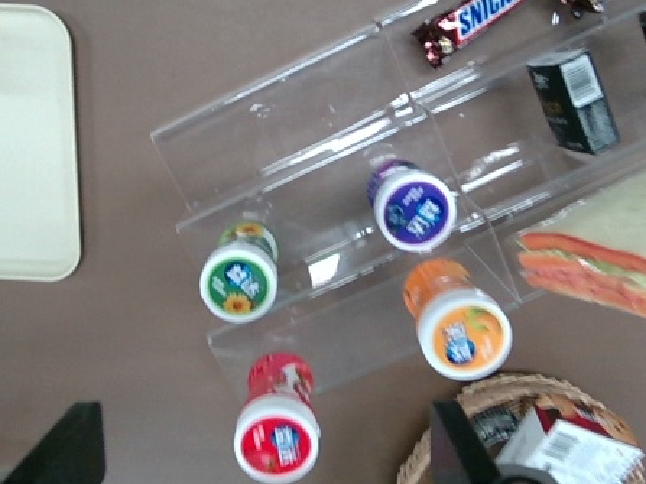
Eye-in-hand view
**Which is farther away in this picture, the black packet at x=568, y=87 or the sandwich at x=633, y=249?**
My answer is the black packet.

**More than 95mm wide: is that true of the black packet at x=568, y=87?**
no

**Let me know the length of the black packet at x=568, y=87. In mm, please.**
It measures roughly 77mm.

